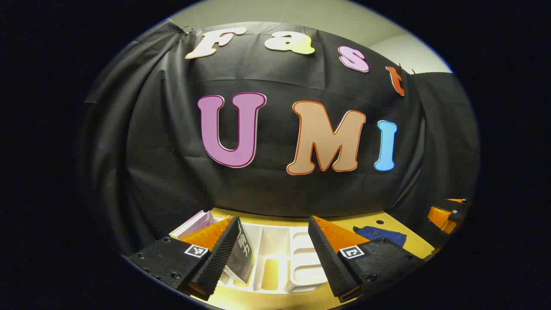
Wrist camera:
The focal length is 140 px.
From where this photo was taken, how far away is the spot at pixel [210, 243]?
About 8 centimetres from the camera.

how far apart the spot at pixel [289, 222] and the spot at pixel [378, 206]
Around 48 centimetres, point to point.

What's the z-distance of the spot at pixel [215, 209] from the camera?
Somewhere near 65 centimetres.

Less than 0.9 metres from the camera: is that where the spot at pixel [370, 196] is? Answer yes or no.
yes

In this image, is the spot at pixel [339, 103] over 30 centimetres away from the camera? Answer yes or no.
yes

